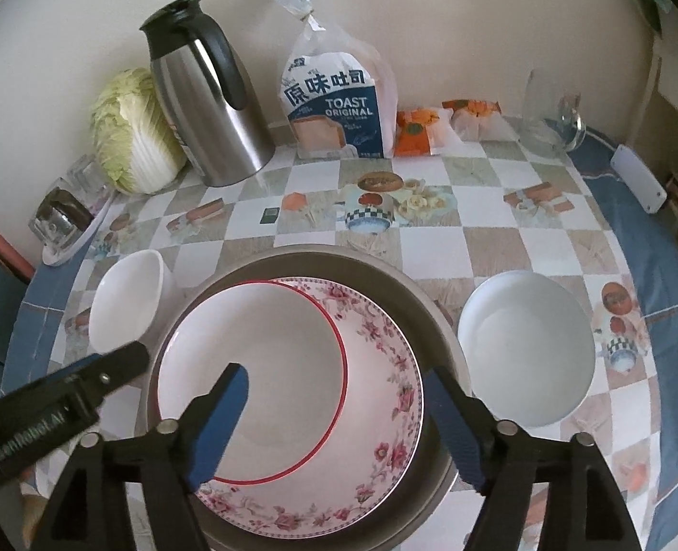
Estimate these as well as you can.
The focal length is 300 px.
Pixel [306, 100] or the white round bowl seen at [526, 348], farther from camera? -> Pixel [306, 100] is the farther one.
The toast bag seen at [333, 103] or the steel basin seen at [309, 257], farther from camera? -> The toast bag is the farther one.
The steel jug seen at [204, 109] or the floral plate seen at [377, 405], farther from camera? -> The steel jug is the farther one.
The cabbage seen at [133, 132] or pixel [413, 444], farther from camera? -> The cabbage seen at [133, 132] is the farther one.
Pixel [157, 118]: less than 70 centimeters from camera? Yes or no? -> yes
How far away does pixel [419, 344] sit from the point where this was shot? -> 6.9 inches or so.
